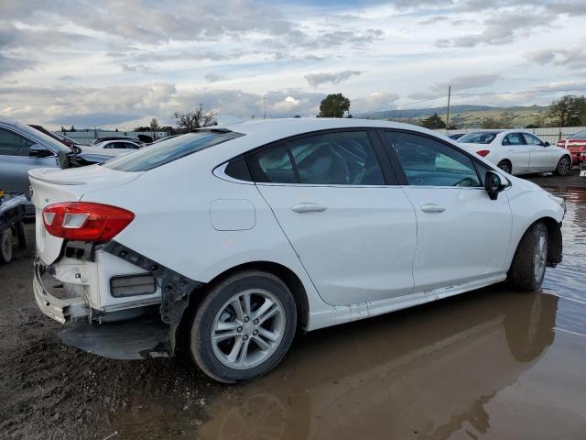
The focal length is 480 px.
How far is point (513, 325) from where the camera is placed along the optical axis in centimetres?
398

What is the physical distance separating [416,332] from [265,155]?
1.87m

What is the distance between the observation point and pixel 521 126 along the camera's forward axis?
45000mm

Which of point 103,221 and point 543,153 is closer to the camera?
point 103,221

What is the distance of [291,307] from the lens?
10.2 feet

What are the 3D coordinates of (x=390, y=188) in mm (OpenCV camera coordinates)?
(718, -232, 3566)

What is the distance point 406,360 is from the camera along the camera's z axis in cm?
337

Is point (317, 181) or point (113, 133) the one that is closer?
point (317, 181)

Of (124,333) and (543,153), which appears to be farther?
(543,153)

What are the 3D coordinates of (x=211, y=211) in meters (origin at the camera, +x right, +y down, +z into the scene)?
(-0.47, -0.05, 2.78)

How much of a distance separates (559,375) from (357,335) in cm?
139

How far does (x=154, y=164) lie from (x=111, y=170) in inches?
14.1

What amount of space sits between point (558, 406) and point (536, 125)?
5385 centimetres

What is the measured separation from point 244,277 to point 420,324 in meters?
1.82

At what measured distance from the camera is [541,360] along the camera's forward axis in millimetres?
3385

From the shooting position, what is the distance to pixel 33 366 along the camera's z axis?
327 centimetres

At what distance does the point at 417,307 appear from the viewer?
14.3 feet

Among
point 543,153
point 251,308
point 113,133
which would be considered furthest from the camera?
point 113,133

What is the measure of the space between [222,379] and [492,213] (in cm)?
264

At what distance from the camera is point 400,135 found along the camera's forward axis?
12.7 feet

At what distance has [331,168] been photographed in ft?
11.1

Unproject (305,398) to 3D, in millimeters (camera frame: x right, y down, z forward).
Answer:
(74, 1072, 2918)

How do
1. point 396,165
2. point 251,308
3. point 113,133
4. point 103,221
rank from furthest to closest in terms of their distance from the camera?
point 113,133 → point 396,165 → point 251,308 → point 103,221
